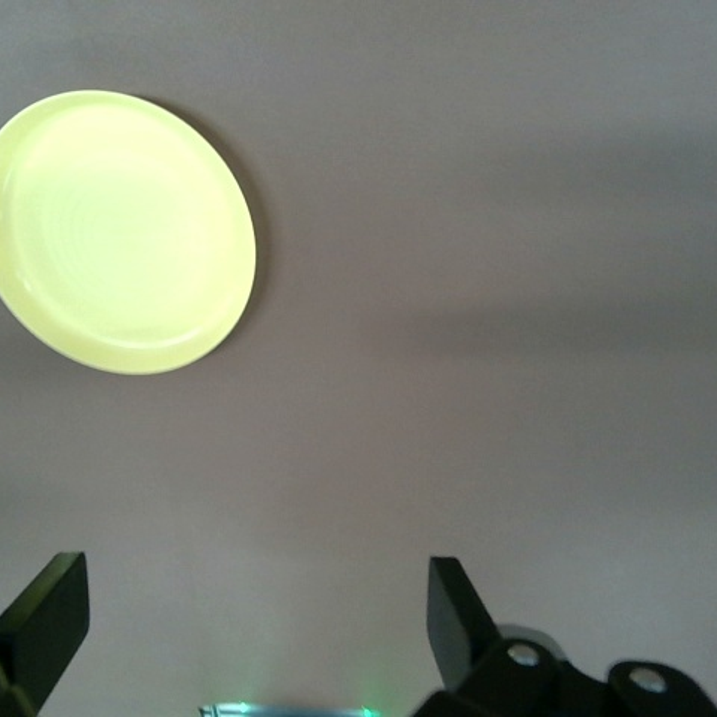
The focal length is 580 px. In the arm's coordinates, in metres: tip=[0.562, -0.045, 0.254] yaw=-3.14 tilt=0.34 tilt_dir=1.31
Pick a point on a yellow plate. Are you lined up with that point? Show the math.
Yellow plate: at (114, 224)
Spot straight below the gripper: (316, 288)
Error right in the image: about -0.134 m
Error up in the image: about 0.043 m
Image right, in the arm's axes = (cos(yaw), sin(yaw)) = (cos(-3.14), sin(-3.14)) = (-1.000, -0.002)
Image up, in the arm's axes = (-sin(yaw), cos(yaw)) = (0.002, -1.000)
Move = error right * image right + error up * image up = -0.134 * (-1.000, -0.002) + 0.043 * (0.002, -1.000) = (0.134, -0.043) m
New position = tip + move = (0.562, -0.045) + (0.134, -0.043) = (0.696, -0.088) m
Distance to move = sqrt(0.134^2 + (-0.043)^2) = 0.141 m
Lined up (within 0.02 m)? 0.141 >= 0.02, so no
